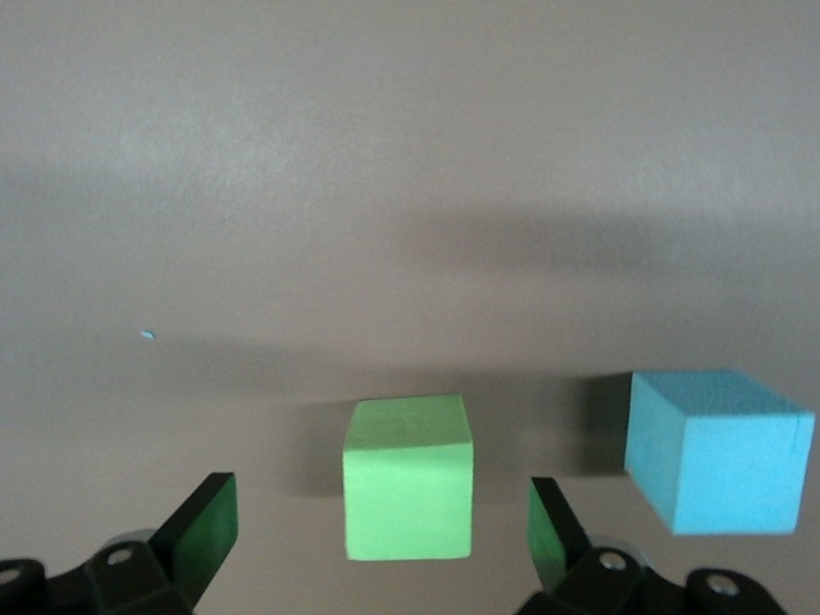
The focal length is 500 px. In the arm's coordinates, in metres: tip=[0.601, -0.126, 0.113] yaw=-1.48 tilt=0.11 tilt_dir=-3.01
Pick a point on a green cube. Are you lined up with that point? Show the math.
Green cube: at (408, 445)
Where the gripper would land: (394, 381)
Error right in the image ≈ 0.008 m
Error up in the image ≈ -0.012 m
Image right, in the arm's axes = (cos(yaw), sin(yaw)) = (cos(-1.48), sin(-1.48)) = (0.091, -0.996)
Image up, in the arm's axes = (-sin(yaw), cos(yaw)) = (0.996, 0.091)
Move = error right · image right + error up · image up = 0.008 · (0.091, -0.996) + (-0.012) · (0.996, 0.091) = (-0.011, -0.009) m
Target = tip + move = (0.601, -0.126) + (-0.011, -0.009) = (0.590, -0.135) m
Length of the move = √((-0.011)² + (-0.009)²) = 0.014 m
Lined up (within 0.02 m)? 0.014 < 0.02, so yes
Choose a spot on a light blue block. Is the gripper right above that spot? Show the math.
Light blue block: at (719, 445)
Where the gripper would land: (394, 381)
Error right in the image ≈ 0.151 m
Error up in the image ≈ -0.014 m
Image right, in the arm's axes = (cos(yaw), sin(yaw)) = (cos(-1.48), sin(-1.48)) = (0.091, -0.996)
Image up, in the arm's axes = (-sin(yaw), cos(yaw)) = (0.996, 0.091)
Move = error right · image right + error up · image up = 0.151 · (0.091, -0.996) + (-0.014) · (0.996, 0.091) = (0.000, -0.152) m
Target = tip + move = (0.601, -0.126) + (0.000, -0.152) = (0.601, -0.278) m
Length of the move = √(0.000² + (-0.152)²) = 0.152 m
Lined up (within 0.02 m)? 0.152 ≥ 0.02, so no
